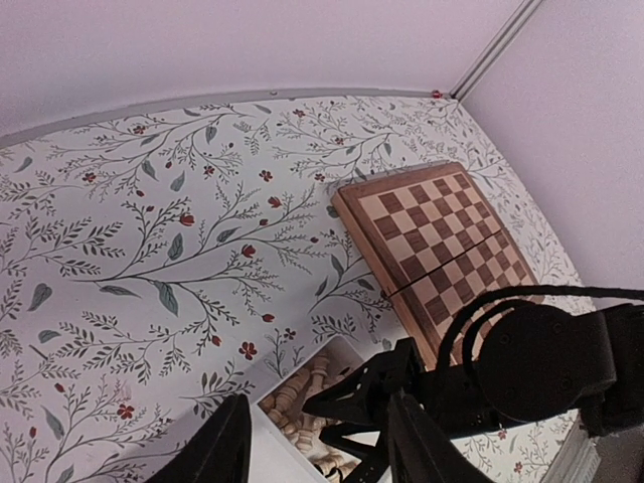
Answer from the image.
- What's the range from the camera to point (124,35)?
1. 106.2 in
2. 12.2 in
3. 51.6 in
4. 25.1 in
- 2
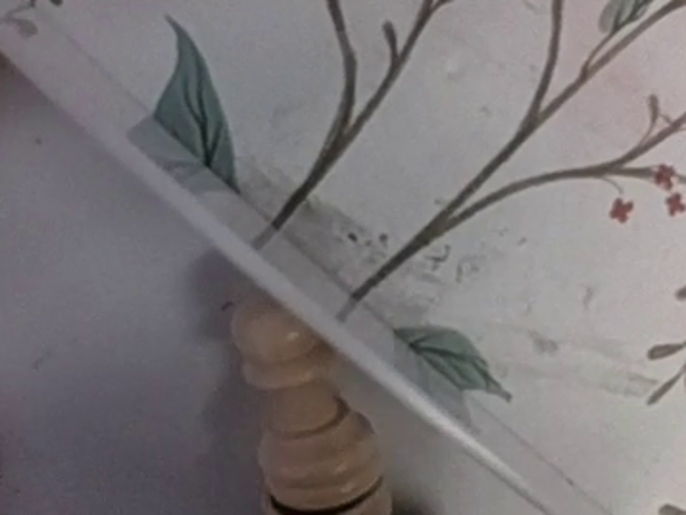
- What's the range from the camera to point (437,477)?
1. 3.9 in
2. 8.0 in
- 1
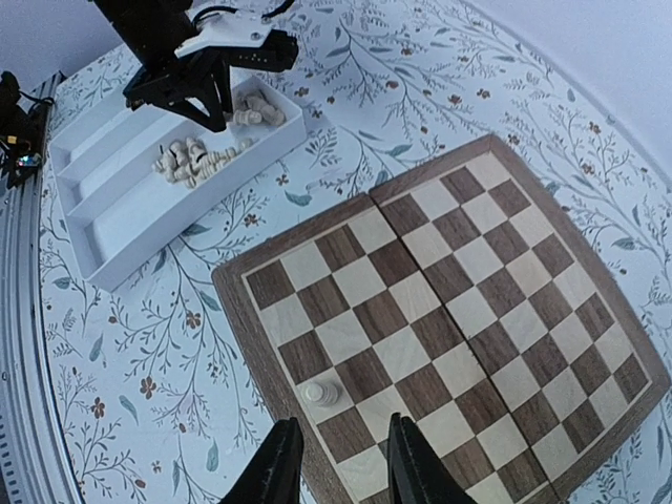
- What's the range from the camera to point (104,399)?
1. 10.2 in
2. 22.1 in
- 1
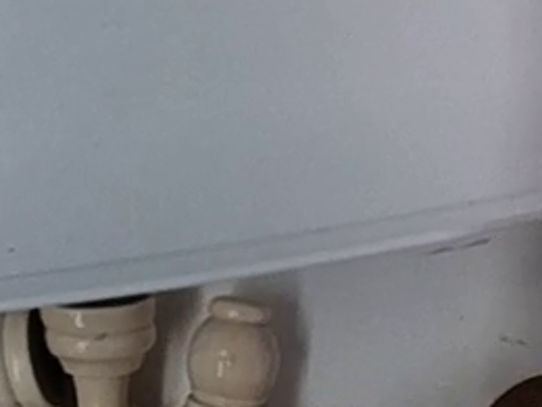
- What's the range from the camera to point (171,395)?
1. 0.6 in
2. 2.1 in
3. 4.0 in
4. 1.1 in
- 3
